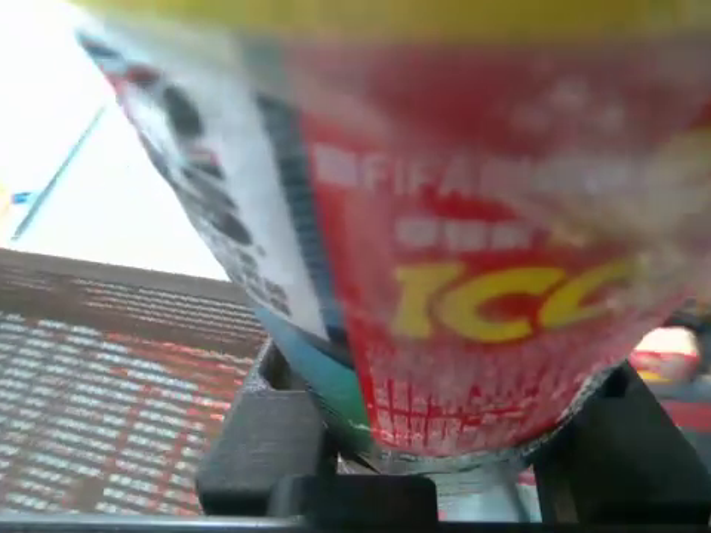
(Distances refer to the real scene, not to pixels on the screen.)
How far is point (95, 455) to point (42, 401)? 7.9 cm
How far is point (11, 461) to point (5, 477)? 1.3 cm
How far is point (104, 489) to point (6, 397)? 14.1 cm
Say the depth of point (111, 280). 43.7 cm
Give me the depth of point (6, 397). 47.3 cm
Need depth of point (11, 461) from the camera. 44.6 cm
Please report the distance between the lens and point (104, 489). 42.4 cm
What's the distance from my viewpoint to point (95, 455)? 43.8 cm
